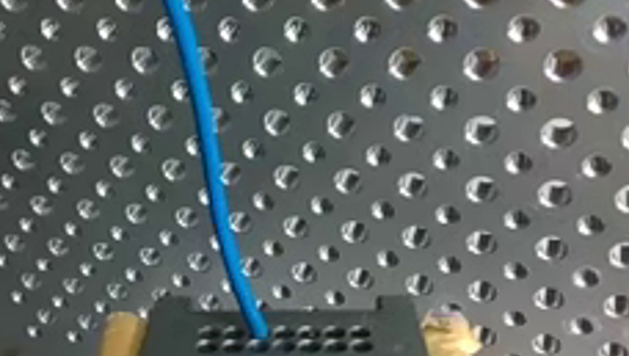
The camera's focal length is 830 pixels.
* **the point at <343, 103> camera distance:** 24.1 cm
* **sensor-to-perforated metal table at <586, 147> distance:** 22.8 cm
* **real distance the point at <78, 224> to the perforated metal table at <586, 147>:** 17.8 cm
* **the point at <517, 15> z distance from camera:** 21.3 cm
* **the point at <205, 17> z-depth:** 23.7 cm
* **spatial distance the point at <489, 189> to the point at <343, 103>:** 5.0 cm
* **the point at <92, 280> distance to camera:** 31.8 cm
